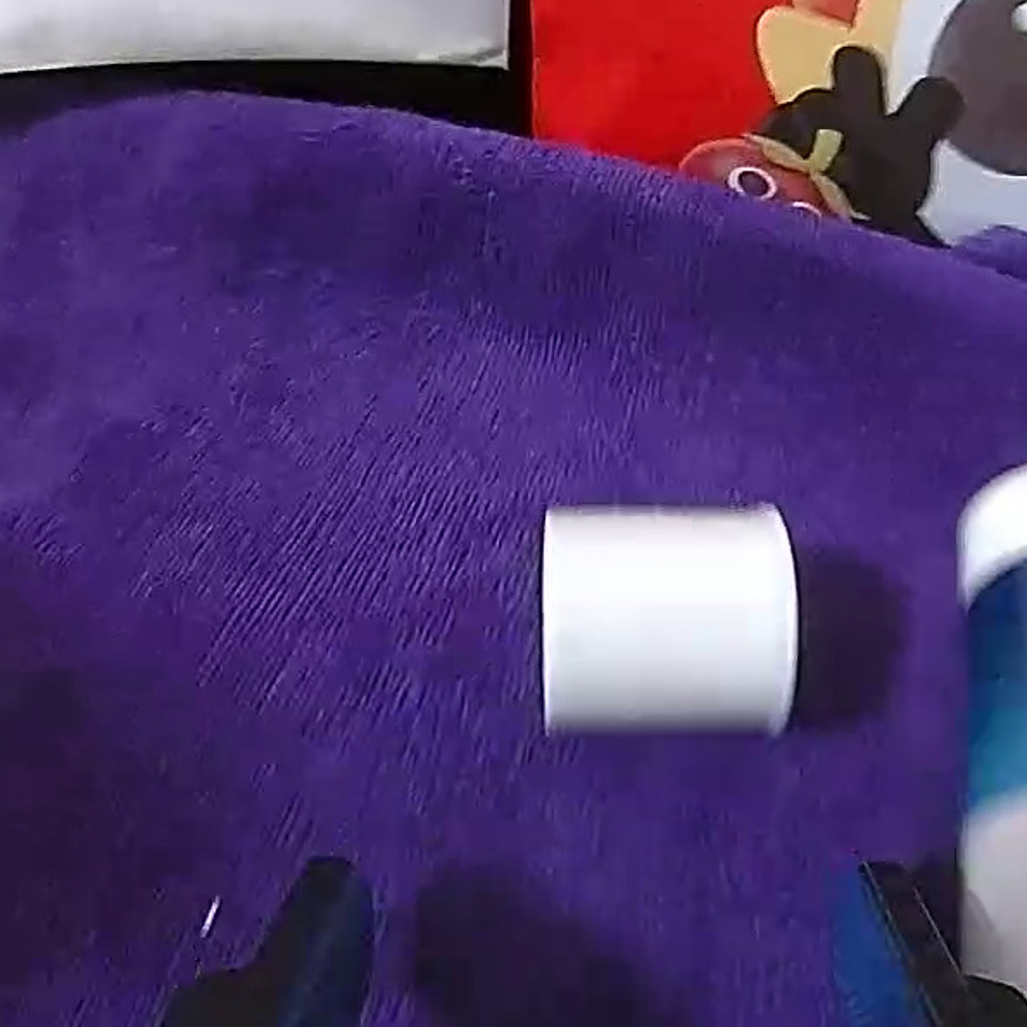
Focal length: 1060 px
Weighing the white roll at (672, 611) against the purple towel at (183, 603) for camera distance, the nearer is the white roll.
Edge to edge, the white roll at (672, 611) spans 3 cm.
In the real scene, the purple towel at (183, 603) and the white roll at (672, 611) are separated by 8 cm, point to point.
